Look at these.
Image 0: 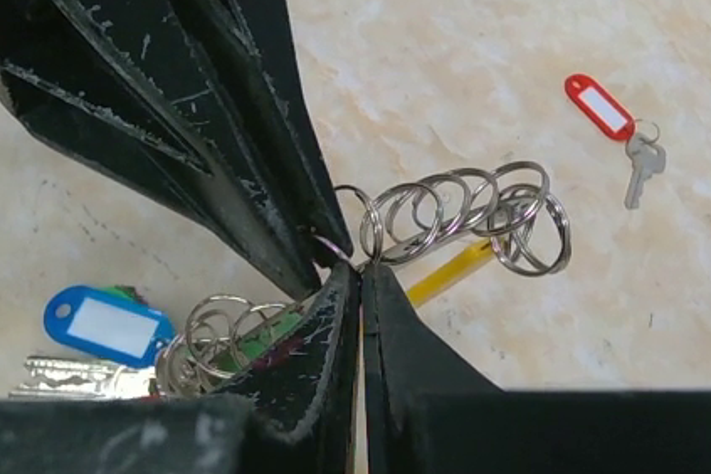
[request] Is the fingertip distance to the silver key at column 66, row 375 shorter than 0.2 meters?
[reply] Yes
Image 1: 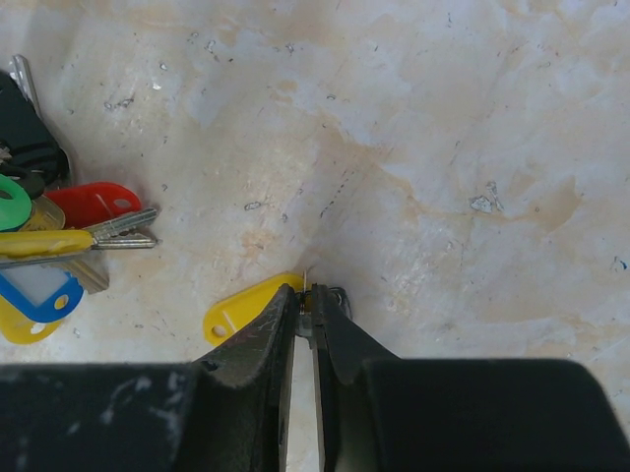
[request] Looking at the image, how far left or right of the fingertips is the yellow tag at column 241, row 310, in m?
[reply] 0.025 meters left
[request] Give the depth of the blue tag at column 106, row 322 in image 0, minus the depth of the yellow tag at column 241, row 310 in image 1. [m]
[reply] 0.079 meters
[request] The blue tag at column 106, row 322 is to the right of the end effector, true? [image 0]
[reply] No
